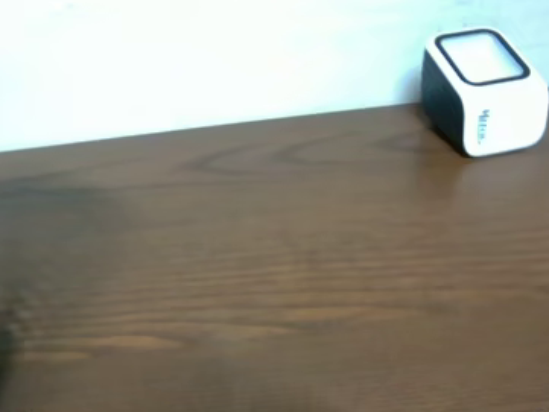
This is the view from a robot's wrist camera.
Do you know how wide the white barcode scanner at column 485, row 90 is? (Unit: centimeters) Tell me briefly.
=> In reality, the white barcode scanner at column 485, row 90 is 11.9 cm wide.
please estimate depth for the white barcode scanner at column 485, row 90
(Unit: centimeters) Tell me briefly.
=> The camera is separated from the white barcode scanner at column 485, row 90 by 45.3 cm.
